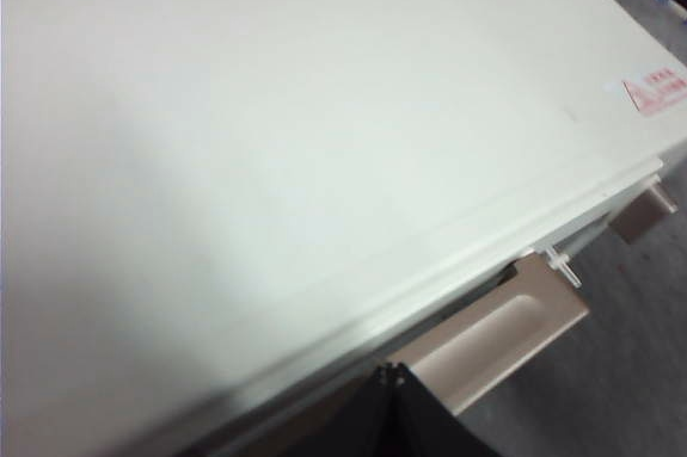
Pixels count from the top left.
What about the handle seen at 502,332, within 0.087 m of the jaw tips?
yes
